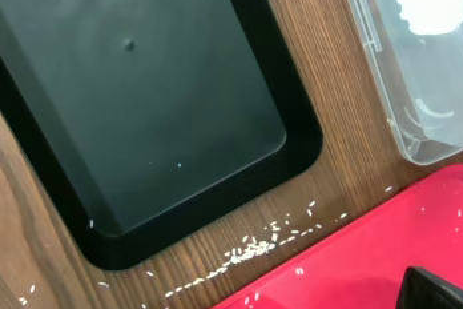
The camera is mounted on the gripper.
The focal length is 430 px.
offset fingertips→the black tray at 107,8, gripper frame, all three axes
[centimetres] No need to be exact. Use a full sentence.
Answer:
My fingers reach the black tray at 107,8 once I move 6 cm to the left, 2 cm up and 24 cm forward.
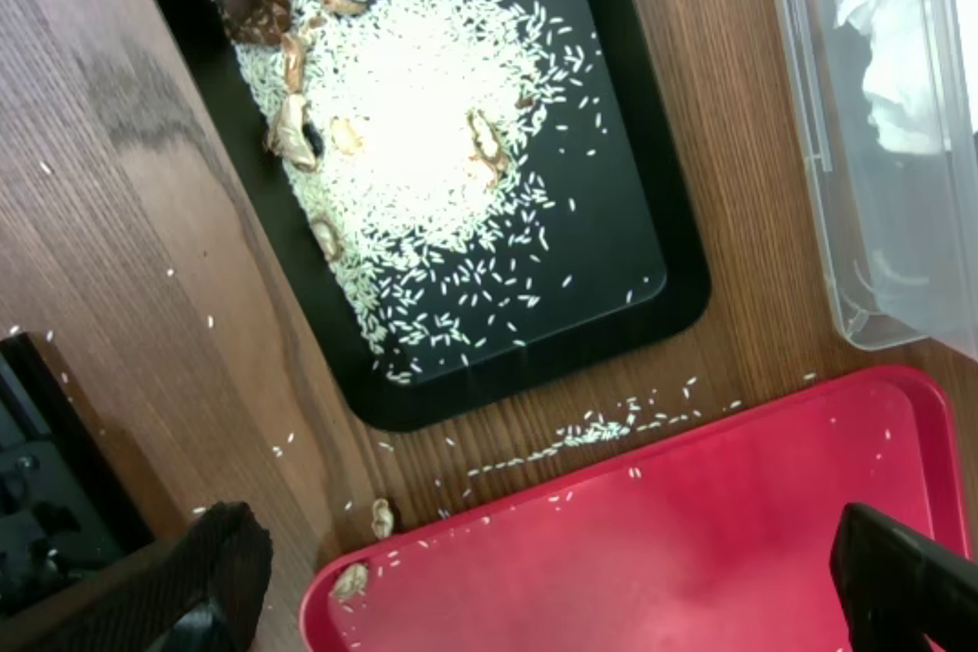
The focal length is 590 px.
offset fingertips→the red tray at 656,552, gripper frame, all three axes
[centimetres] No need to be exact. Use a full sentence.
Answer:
My fingers reach the red tray at 656,552 once I move 7 cm to the right, 22 cm down and 20 cm forward.
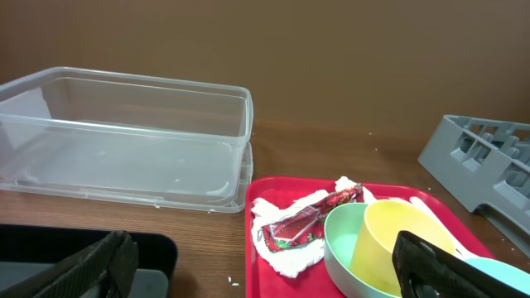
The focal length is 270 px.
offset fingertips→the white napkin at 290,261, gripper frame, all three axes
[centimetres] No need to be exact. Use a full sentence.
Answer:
My fingers reach the white napkin at 290,261 once I move 3 cm to the right, 16 cm down and 13 cm forward.
